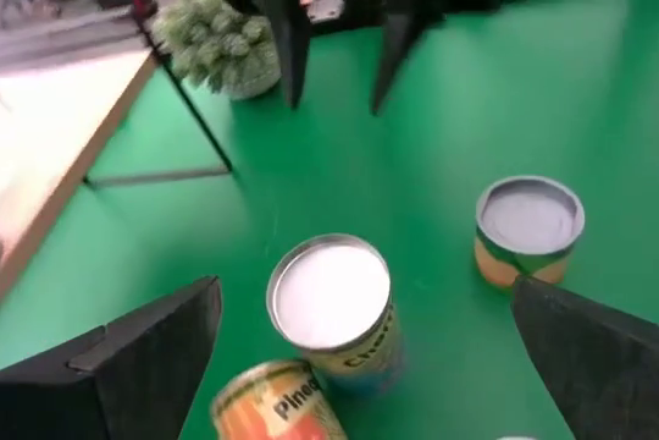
In a depth map coloured red for near and blue for far, would the small can near 331,306 be bluer than the spiky plant near 216,40?
=> No
If the wrist rolled 180 degrees so the camera is upside down, would the small can near 331,306 show up to the left or right of the spiky plant near 216,40?
=> Left
If the spiky plant near 216,40 were pushed sideways toward the image's nearest edge, would it go left or right?
=> Left
To crop the small can near 331,306 out of the photo while keeping the spiky plant near 216,40, which edge should you trim from: top or bottom?
=> Bottom
